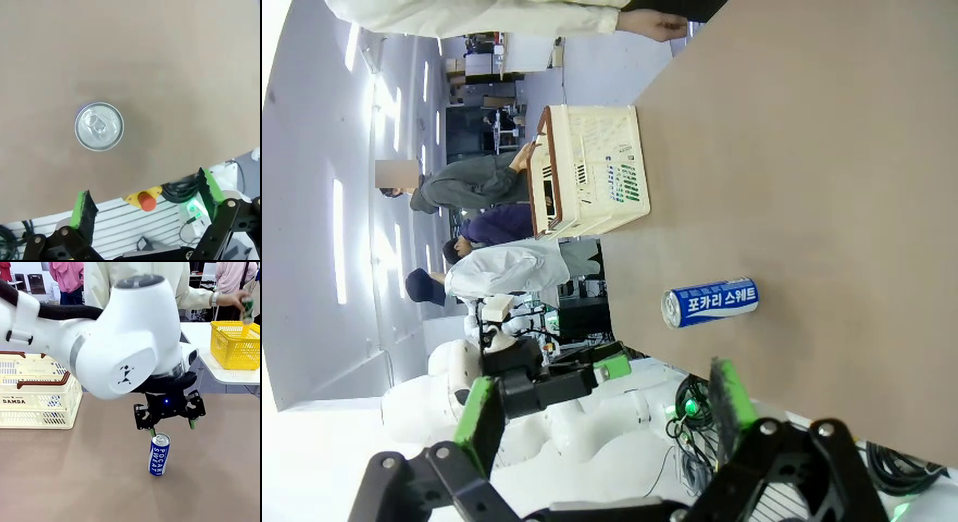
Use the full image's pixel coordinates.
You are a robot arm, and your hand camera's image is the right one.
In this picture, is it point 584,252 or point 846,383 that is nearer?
point 846,383

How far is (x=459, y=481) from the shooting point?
8.3 centimetres

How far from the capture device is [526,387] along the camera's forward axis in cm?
43.4

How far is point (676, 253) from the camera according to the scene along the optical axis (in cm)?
74.9

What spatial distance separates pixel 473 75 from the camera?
5.301m

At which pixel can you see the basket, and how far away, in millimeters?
(587, 167), 789 millimeters

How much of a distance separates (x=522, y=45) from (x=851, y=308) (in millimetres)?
5229

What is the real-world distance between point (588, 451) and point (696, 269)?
0.524 metres

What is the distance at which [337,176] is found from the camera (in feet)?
9.162

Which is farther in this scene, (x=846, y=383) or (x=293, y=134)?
(x=293, y=134)

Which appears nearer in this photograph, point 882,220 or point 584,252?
point 882,220

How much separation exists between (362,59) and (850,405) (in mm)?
4708

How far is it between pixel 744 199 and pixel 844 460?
1.609 feet

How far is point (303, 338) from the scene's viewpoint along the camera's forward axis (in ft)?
6.609

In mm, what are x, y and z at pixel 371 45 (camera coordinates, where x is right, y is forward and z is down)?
(-2688, 3329, -2519)

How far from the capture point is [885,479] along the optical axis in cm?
39.4

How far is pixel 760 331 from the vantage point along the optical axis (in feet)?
1.728

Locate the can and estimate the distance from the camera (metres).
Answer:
(710,303), 0.502 metres

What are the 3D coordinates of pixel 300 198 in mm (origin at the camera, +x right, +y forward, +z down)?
(-2187, 2137, -501)
